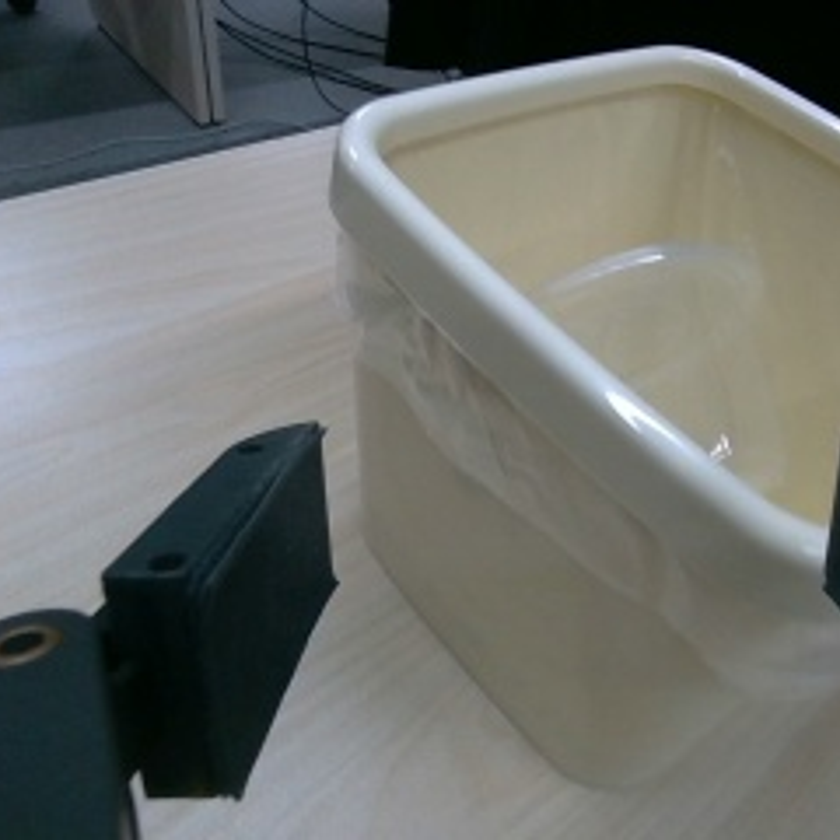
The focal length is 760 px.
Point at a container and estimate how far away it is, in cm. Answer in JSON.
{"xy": [666, 281], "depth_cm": 27.9}
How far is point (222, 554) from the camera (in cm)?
7.0
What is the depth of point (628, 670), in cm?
17.8
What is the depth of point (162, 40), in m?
1.653
